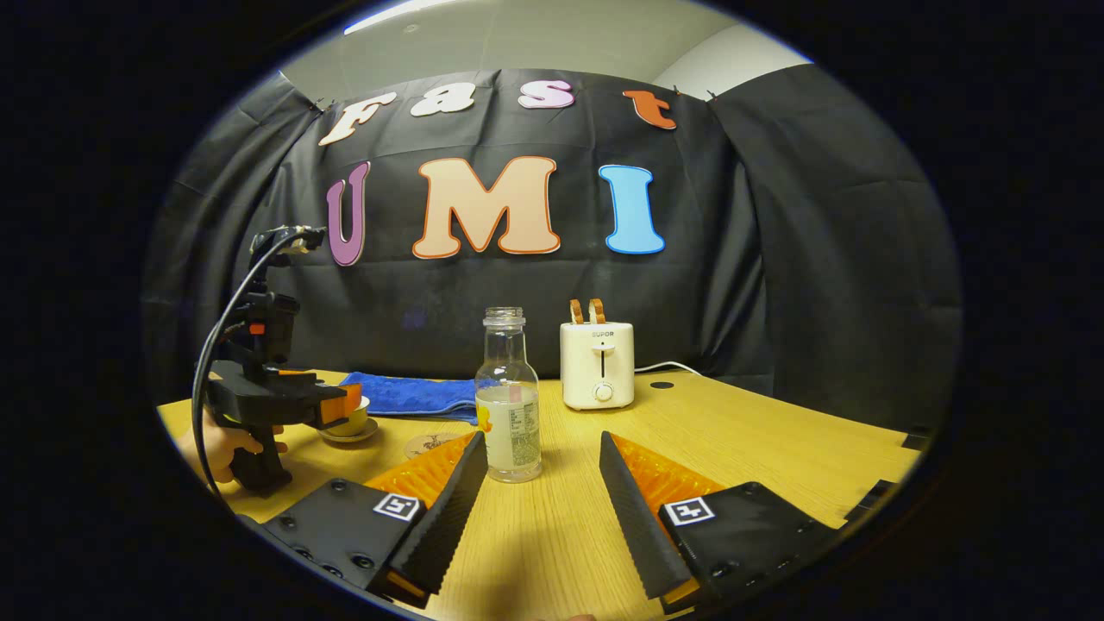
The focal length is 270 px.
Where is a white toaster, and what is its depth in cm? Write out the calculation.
Pixel: (596, 343)
Endpoints: (561, 355), (633, 353)
Size in pixels = √((633 − 561)² + (355 − 353)²) = 72 px
Actual size ≈ 12.6 cm
Distance = focal length × actual size ÷ size in pixels = 270 × 12.6 ÷ 72 = 47.2 cm
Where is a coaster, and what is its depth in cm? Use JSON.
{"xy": [423, 442], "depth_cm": 31.1}
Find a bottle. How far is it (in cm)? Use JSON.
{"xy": [507, 402], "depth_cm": 23.4}
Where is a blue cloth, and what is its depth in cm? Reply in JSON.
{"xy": [400, 395], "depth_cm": 43.5}
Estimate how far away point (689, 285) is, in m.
0.696
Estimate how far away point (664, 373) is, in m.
0.726
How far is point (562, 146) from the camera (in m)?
0.669
